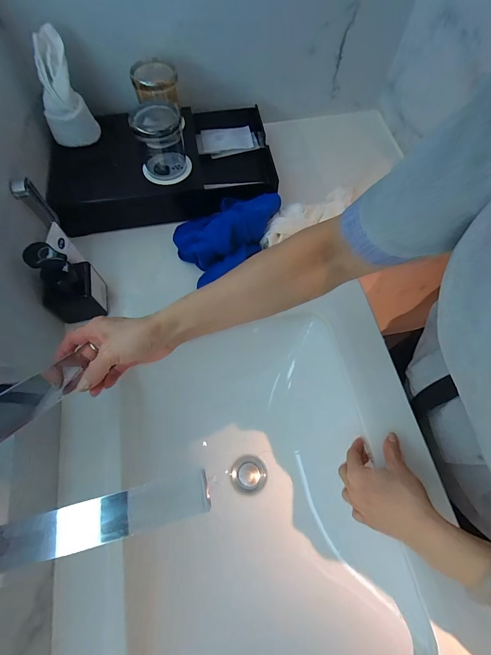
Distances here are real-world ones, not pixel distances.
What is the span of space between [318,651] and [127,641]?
0.244 m

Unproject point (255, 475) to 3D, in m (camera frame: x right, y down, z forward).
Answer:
(0.019, 0.265, 0.538)

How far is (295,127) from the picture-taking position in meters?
0.699

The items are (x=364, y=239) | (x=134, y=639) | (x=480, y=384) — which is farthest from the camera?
(x=134, y=639)

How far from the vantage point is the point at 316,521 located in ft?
1.618

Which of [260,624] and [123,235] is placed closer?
[260,624]

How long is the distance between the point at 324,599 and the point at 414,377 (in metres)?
0.340

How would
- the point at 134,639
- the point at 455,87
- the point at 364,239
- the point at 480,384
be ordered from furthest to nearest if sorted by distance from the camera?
the point at 455,87 → the point at 134,639 → the point at 364,239 → the point at 480,384

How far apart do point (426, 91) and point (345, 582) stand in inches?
33.68

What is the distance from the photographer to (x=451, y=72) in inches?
20.56

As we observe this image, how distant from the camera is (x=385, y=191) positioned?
0.250m

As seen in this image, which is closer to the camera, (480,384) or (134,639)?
(480,384)

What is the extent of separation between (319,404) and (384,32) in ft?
2.422

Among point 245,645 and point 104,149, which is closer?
point 245,645

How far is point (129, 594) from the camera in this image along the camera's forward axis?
425mm

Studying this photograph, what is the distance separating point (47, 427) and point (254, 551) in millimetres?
366

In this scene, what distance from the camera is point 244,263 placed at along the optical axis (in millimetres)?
341

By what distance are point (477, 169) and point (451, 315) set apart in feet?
0.375

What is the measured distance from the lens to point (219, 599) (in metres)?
0.432

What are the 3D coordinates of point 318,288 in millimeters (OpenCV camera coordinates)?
(83, -45, 343)

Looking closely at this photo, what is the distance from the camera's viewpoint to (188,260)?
0.527 metres

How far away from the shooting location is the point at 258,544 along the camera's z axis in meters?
0.483

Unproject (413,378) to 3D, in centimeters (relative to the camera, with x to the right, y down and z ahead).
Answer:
(25.4, 7.7, 45.4)
